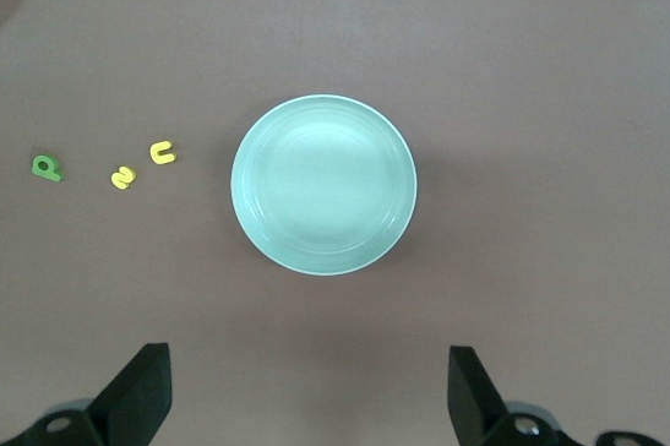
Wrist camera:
(1) Robot, how far are your fingertips from the blue plate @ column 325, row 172?
a) 179 mm
b) 527 mm
c) 257 mm
d) 368 mm
Solution: d
